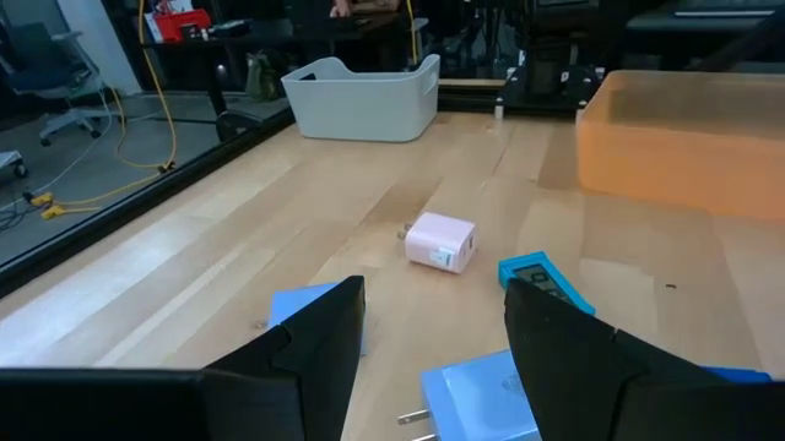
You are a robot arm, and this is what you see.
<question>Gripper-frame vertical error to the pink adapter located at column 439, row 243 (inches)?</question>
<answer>2in down</answer>
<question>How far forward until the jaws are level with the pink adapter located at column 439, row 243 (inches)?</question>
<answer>About 7in</answer>
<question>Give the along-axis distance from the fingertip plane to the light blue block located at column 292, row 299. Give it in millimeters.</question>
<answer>About 124mm</answer>
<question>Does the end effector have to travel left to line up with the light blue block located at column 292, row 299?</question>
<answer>Yes</answer>
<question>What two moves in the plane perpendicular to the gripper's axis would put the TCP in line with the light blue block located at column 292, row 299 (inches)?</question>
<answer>3in to the left, 3in down</answer>
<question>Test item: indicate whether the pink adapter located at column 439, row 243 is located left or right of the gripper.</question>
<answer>Right</answer>
